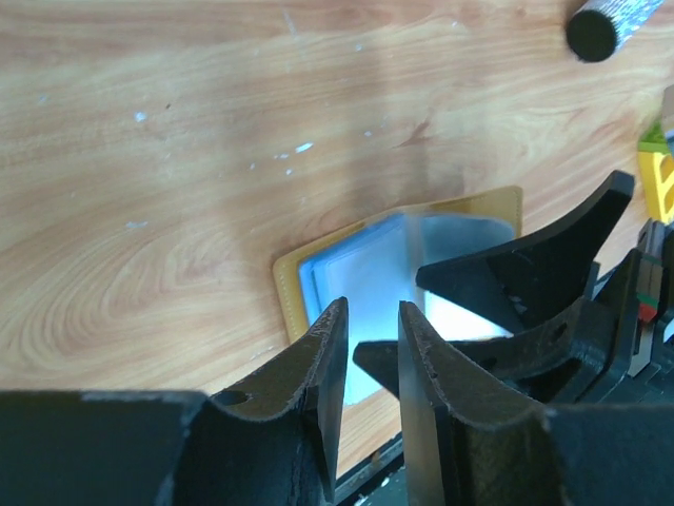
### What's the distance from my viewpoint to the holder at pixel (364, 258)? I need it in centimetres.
24

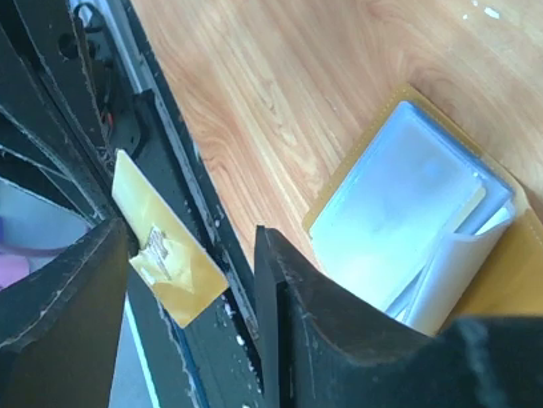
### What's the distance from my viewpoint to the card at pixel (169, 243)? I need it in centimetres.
19

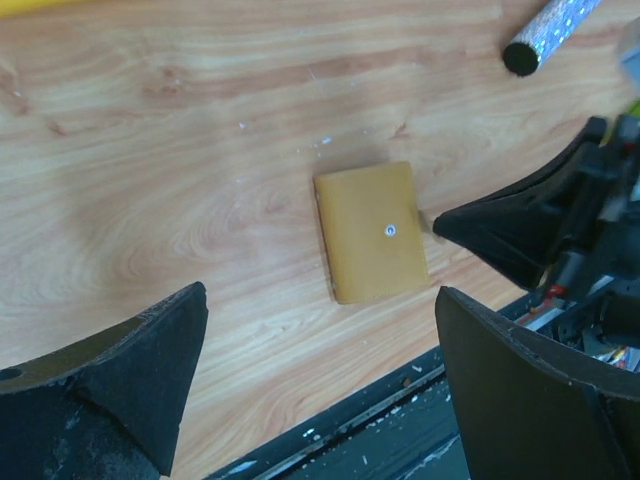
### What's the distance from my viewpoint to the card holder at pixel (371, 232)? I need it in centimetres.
34

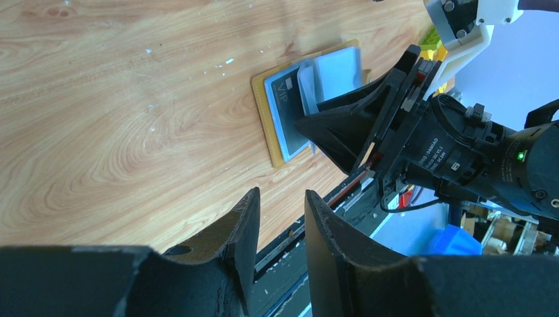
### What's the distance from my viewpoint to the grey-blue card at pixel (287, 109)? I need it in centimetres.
30

